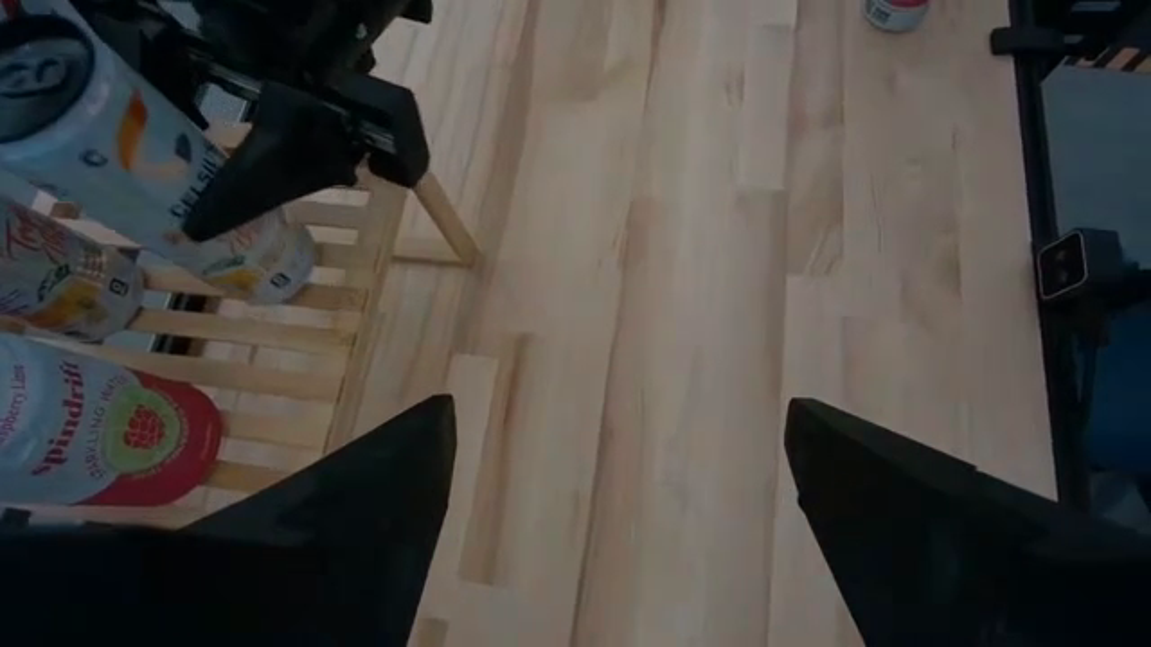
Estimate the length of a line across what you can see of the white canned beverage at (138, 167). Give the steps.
Physical size ≈ 5.2 cm
Edges: (93, 217), (186, 117)
Apparent size = sqrt((186 - 93)^2 + (217 - 117)^2) = 137 px
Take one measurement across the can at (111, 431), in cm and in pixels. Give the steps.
Physical size ≈ 6.5 cm
Edges: (111, 363), (111, 504)
Apparent size = 504 - 363 = 141 px
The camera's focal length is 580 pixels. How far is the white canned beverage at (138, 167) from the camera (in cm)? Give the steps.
Depth = focal length * physical size / apparent size = 580 * 5.2 / 137 = 22.0 cm
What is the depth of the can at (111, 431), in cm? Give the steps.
Depth = focal length * physical size / apparent size = 580 * 6.5 / 141 = 26.7 cm
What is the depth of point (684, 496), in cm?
45.0
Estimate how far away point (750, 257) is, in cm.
50.7
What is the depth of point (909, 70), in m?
0.550
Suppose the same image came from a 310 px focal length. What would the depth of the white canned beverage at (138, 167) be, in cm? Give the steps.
Depth = focal length * physical size / apparent size = 310 * 5.2 / 137 = 11.8 cm
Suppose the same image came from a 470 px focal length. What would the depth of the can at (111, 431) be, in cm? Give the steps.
Depth = focal length * physical size / apparent size = 470 * 6.5 / 141 = 21.7 cm
